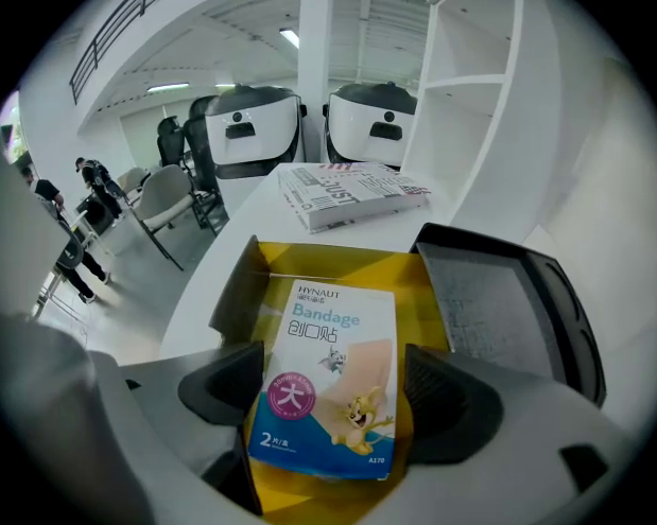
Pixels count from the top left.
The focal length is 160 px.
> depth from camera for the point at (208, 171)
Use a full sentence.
The point at (208, 171) lies at roughly 106.6 cm from the camera.
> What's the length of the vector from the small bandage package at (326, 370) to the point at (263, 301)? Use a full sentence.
A string stretched from the small bandage package at (326, 370) to the point at (263, 301) would measure 8.2 cm.
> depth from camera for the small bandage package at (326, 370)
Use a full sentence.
The distance from the camera to the small bandage package at (326, 370) is 9.5 cm.
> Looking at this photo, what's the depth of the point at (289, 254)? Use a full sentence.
The point at (289, 254) lies at roughly 13.7 cm from the camera.
